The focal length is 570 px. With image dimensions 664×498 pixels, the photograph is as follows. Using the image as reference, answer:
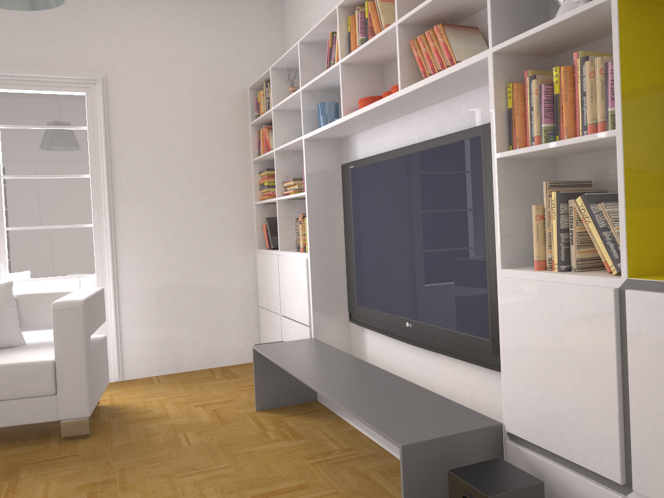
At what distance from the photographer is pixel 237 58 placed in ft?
16.9

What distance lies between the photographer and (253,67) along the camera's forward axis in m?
5.20

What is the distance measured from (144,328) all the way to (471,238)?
3.23 metres

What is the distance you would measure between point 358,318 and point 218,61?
271 cm

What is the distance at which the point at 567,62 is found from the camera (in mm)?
2143

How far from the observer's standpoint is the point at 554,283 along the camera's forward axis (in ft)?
6.10

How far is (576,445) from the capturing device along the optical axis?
1806 millimetres

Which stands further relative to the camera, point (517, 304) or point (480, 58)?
point (480, 58)

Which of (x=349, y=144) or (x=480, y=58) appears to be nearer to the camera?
(x=480, y=58)

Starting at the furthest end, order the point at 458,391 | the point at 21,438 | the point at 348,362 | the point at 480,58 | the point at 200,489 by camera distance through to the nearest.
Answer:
1. the point at 21,438
2. the point at 348,362
3. the point at 458,391
4. the point at 200,489
5. the point at 480,58

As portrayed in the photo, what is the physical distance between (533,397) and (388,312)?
4.79 feet

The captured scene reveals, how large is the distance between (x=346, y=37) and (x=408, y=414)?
2.15 metres

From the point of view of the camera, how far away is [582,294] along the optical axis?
175cm

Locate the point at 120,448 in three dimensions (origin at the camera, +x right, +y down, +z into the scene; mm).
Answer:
(-1198, 1200, 3264)

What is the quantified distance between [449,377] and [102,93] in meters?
3.54

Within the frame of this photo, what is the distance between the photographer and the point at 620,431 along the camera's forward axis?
1.66 m

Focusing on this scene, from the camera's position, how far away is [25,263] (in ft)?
14.9

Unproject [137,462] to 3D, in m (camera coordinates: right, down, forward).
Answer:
(-1.03, 1.20, 3.05)

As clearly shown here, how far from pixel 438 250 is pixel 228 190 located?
2.71 metres

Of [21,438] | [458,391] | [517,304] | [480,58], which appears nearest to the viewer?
[517,304]

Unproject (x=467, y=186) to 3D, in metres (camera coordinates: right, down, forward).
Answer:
(0.62, -0.23, 2.62)

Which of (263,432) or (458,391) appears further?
(263,432)

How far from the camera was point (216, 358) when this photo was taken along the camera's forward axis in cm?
507
